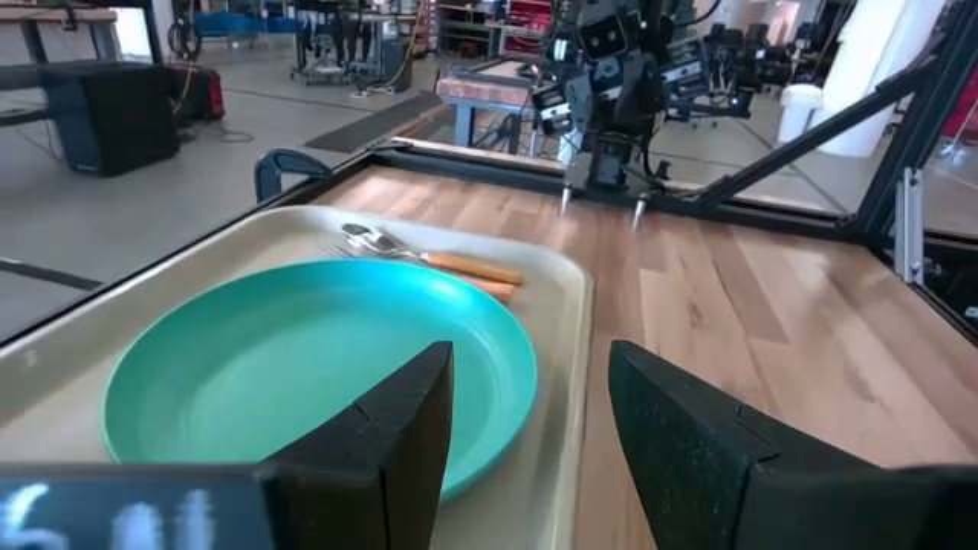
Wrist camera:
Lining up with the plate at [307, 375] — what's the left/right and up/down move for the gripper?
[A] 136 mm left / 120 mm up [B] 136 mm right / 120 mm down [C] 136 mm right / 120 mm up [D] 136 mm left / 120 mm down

[D]

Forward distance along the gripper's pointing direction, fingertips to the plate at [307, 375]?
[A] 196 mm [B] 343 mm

[A]

